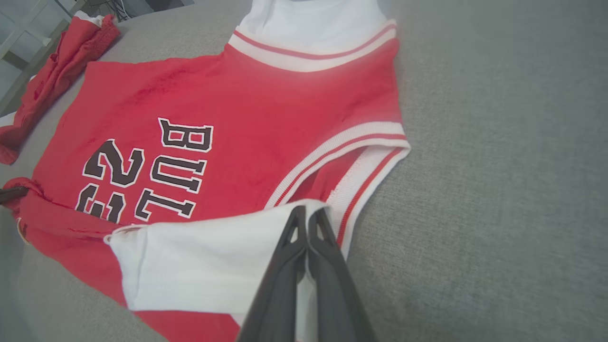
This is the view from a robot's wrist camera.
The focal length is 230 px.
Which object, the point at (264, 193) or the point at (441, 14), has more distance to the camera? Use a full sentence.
Of the point at (264, 193) and the point at (441, 14), the one with the larger depth is the point at (441, 14).
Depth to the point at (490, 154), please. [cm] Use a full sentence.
From the lens, the point at (490, 154) is about 13.2 cm away.
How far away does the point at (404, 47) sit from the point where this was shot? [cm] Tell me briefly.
The point at (404, 47) sits 18.4 cm from the camera.
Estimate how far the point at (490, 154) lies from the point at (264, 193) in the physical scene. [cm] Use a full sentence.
Between the point at (264, 193) and the point at (490, 154), the distance is 13.6 cm.
